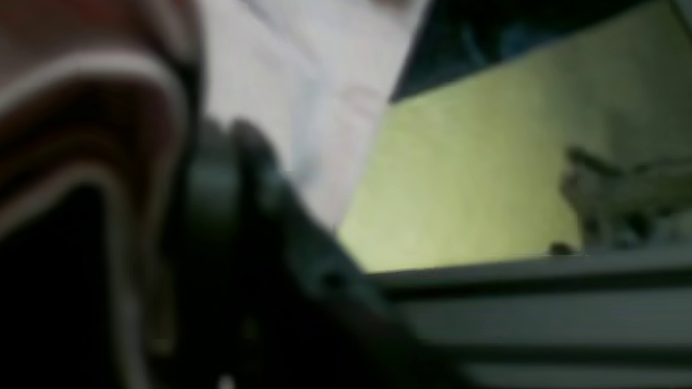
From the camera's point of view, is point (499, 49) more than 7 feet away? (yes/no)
No
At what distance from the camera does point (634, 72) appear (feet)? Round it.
Approx. 9 feet
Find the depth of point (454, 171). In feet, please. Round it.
Approx. 6 feet
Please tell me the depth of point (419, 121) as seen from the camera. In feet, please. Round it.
Approx. 6 feet
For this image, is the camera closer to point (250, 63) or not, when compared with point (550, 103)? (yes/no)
Yes
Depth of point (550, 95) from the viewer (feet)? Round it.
Approx. 7 feet
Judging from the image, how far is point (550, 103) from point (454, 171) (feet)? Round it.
Approx. 2 feet
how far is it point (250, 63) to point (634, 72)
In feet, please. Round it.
Approx. 9 feet
